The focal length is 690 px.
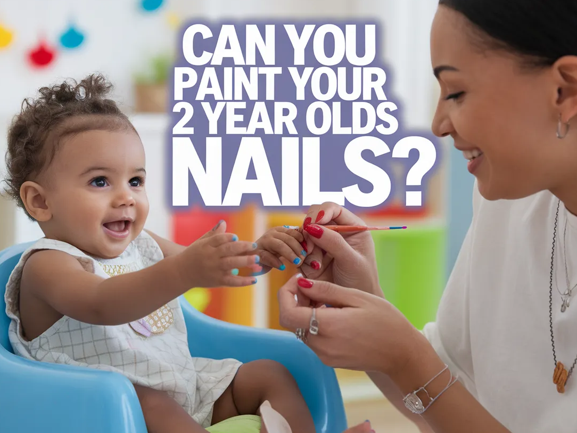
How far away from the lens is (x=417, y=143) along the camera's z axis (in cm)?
290

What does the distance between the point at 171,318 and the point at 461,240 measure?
4.72 ft

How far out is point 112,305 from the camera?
2.99 feet

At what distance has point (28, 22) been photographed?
269 cm

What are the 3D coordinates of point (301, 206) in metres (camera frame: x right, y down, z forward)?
(0.05, -0.04, 2.89)

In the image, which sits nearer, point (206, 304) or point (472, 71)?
point (472, 71)

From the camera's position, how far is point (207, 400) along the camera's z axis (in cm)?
113

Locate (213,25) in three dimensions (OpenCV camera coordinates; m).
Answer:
(-0.32, -0.81, 2.90)

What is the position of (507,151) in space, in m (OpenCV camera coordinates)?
(0.27, -0.08, 0.85)

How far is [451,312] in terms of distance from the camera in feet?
3.93

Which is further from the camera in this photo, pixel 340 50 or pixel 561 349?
pixel 340 50

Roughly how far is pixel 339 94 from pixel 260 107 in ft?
1.12

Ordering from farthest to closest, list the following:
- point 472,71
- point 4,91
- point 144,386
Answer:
point 4,91, point 144,386, point 472,71

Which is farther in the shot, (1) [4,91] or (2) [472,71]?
(1) [4,91]

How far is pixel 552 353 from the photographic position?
0.99m

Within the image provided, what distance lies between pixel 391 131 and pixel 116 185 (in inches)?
77.0

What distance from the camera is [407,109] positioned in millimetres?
3058

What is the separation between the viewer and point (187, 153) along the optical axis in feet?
8.85

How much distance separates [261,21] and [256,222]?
983 millimetres

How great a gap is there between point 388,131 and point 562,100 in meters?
2.10

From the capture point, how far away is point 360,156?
2.86m

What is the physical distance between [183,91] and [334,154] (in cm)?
68

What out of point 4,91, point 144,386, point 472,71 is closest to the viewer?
point 472,71
